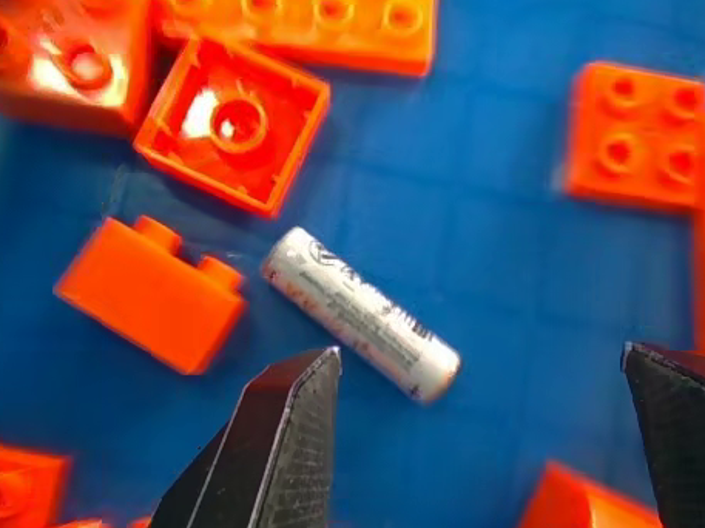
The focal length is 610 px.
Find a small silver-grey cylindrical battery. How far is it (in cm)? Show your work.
Pixel: (307, 272)
Edge pixels: (274, 246), (447, 385)
Size in the image = sqrt((447 - 274)**2 + (385 - 246)**2) = 222 px
Actual size ~ 4.7 cm
Distance from the camera = focal length * actual size / size in the image = 610 * 4.7 / 222 = 12.9 cm
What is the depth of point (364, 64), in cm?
13.8
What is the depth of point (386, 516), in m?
0.132
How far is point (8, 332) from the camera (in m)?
0.121
